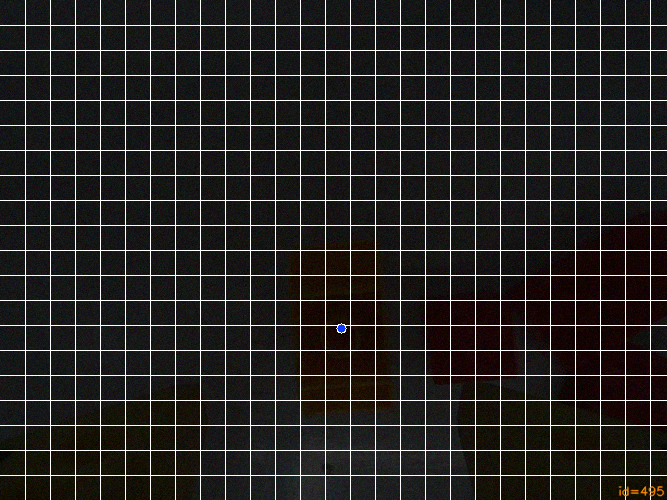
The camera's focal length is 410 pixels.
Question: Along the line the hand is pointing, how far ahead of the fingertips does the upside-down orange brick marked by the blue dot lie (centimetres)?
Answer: Approx. 4.9cm.

